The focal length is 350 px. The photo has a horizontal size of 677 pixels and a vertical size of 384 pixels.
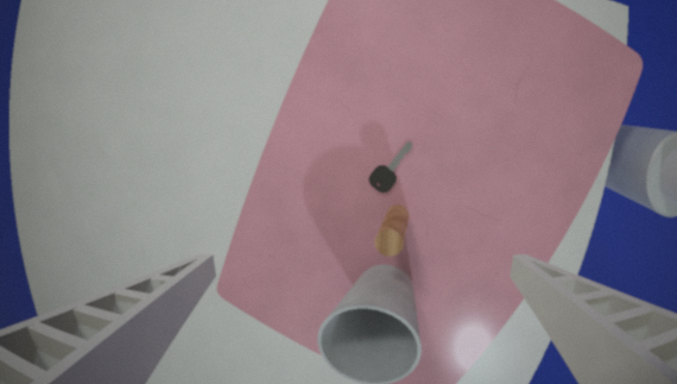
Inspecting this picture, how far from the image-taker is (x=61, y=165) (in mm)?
476

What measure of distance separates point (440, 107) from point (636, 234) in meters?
1.155

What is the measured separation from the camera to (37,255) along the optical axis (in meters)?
0.570

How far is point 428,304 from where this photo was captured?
0.359 meters

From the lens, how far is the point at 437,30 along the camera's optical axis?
0.294 m

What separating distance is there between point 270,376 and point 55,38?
641 millimetres

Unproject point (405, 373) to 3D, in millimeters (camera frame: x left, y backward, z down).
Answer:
(-54, -267, 154)

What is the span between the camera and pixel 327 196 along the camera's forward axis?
359 mm

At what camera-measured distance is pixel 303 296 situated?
0.395m

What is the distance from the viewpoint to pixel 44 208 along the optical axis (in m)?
0.520

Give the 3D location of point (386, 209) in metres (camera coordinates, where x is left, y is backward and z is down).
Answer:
(-0.047, -0.346, 0.018)

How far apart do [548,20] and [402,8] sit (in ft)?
0.470

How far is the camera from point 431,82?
1.006 ft
